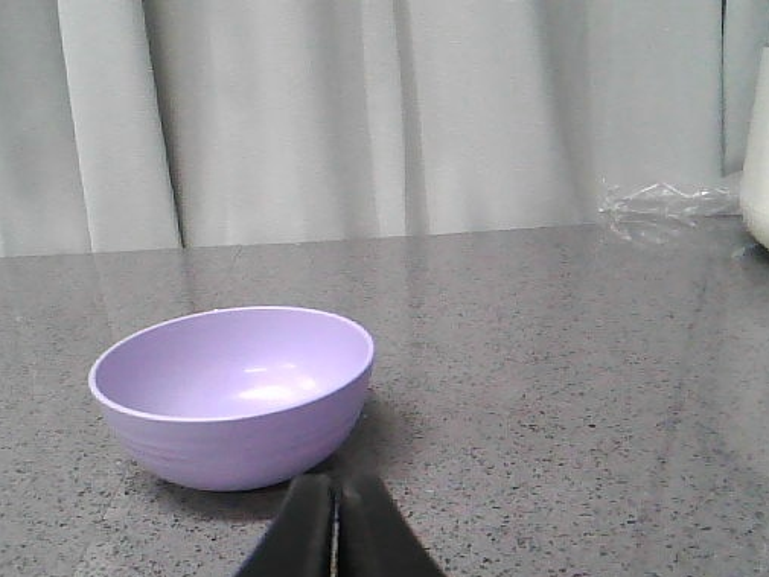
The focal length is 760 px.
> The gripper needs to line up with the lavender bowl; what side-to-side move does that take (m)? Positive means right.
-0.056
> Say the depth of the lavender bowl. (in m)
0.403
